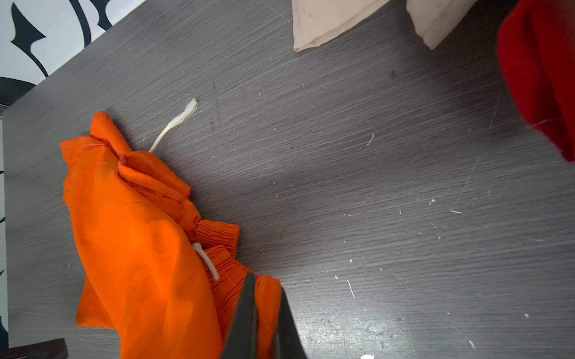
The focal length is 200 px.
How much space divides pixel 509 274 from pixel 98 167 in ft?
1.427

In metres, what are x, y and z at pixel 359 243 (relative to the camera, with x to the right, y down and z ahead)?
(0.080, 0.056, 0.193)

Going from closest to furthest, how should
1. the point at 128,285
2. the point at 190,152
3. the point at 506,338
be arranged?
the point at 506,338 < the point at 128,285 < the point at 190,152

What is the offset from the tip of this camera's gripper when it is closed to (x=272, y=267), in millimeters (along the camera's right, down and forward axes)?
(-2, 39, 129)

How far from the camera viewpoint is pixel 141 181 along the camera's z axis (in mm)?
240

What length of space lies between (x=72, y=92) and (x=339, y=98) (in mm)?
505

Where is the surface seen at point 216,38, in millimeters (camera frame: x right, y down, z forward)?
(-80, -180, 271)

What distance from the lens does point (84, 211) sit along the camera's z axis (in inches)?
10.06

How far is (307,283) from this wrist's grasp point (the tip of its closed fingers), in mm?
128

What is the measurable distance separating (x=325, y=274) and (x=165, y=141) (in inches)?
10.60

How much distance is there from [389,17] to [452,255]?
0.210 meters

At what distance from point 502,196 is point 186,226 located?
0.973ft

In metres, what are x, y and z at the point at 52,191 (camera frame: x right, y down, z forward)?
(-0.440, 0.019, 0.397)

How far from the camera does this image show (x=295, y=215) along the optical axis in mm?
217

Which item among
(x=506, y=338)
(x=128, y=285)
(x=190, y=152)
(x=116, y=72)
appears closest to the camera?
(x=506, y=338)

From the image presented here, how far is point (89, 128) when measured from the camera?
1.196ft

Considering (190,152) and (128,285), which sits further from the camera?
(190,152)

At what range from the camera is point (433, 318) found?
16.9 cm

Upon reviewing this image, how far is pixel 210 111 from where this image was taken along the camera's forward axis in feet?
0.874

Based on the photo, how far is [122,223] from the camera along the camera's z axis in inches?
8.71

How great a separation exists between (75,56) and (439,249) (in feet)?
2.118

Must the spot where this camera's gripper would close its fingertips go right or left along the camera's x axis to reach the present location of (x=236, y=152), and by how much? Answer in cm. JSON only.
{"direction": "left", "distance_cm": 4.8}

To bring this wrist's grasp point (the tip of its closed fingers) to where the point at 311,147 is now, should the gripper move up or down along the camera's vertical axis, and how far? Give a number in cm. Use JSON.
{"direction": "up", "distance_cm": 8.4}

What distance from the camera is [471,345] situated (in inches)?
6.29

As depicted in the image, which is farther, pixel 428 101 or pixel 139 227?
pixel 139 227

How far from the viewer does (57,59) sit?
0.430m
